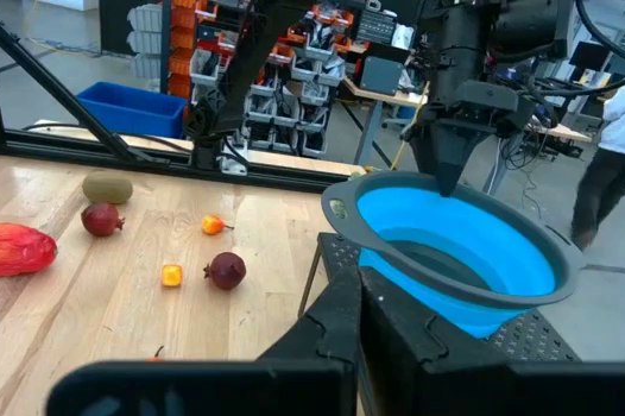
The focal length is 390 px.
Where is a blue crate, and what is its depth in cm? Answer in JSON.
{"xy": [134, 111], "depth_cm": 219.3}
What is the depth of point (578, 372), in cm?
3.4
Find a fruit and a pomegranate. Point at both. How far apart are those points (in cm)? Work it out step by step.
Fruit: pixel (5, 249), depth ≈ 43.4 cm
Pomegranate: pixel (225, 271), depth ≈ 50.0 cm
Offset across the image ≈ 23.8 cm
Depth offset = 50.0 - 43.4 = 6.6 cm
Straight-line distance = sqrt(offset across the image^2 + depth offset^2) = sqrt(23.8^2 + 6.6^2) = 24.7 cm
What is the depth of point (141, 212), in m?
0.627
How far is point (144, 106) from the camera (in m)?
2.414
